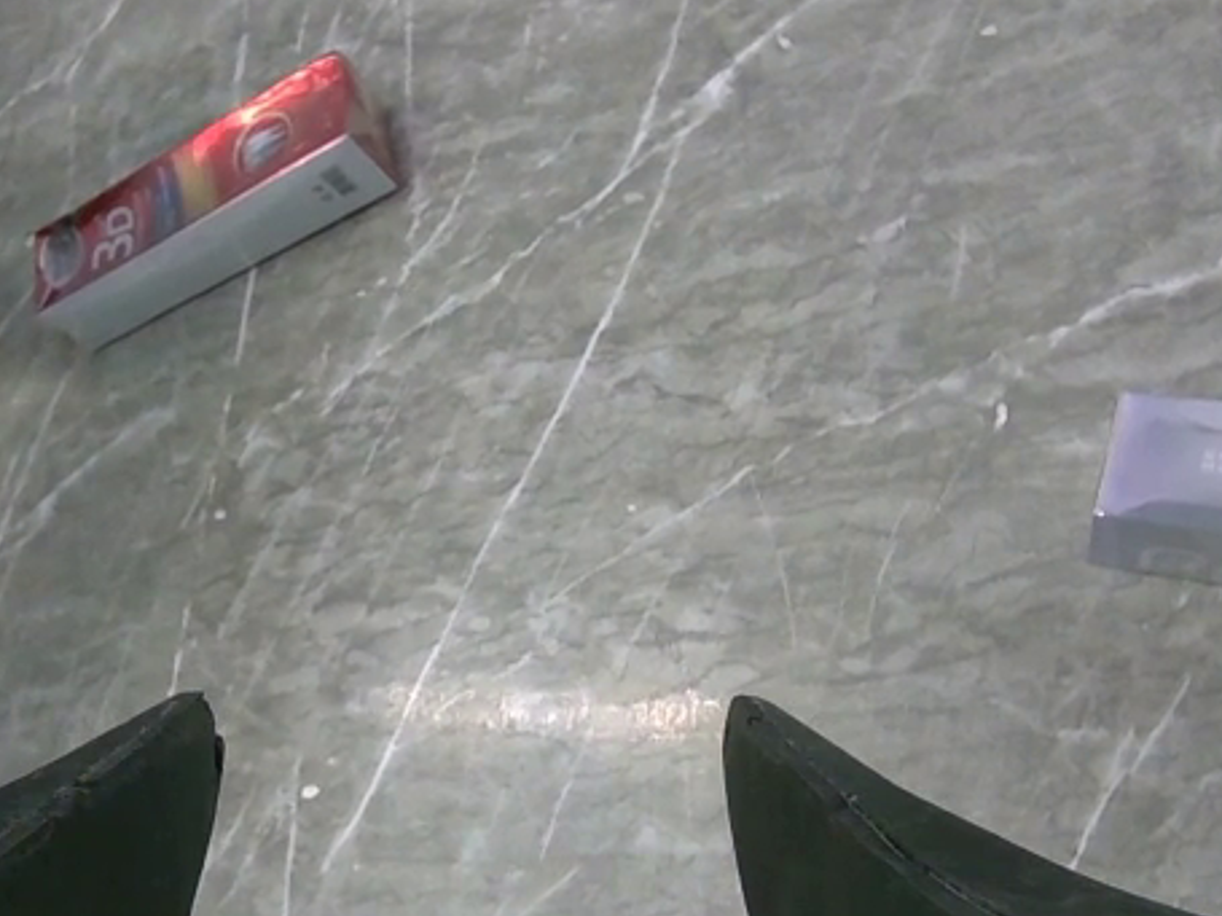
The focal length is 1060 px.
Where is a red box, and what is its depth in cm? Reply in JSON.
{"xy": [302, 154], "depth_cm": 46.9}
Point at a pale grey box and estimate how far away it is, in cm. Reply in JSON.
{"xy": [1220, 490], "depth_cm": 27.4}
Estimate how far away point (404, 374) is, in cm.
46.4
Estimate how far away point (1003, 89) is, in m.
0.376
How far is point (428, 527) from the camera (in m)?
0.436
